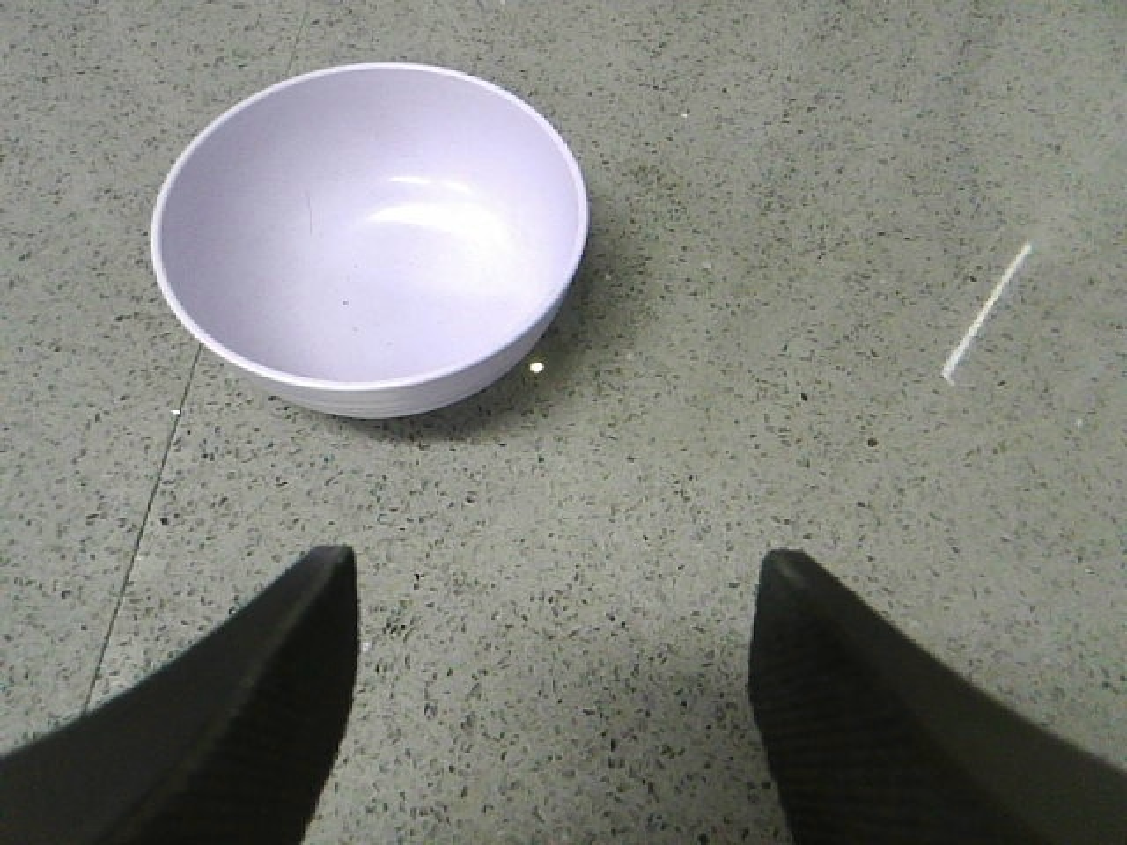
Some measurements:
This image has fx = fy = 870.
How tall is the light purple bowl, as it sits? It's 5.8 cm tall.
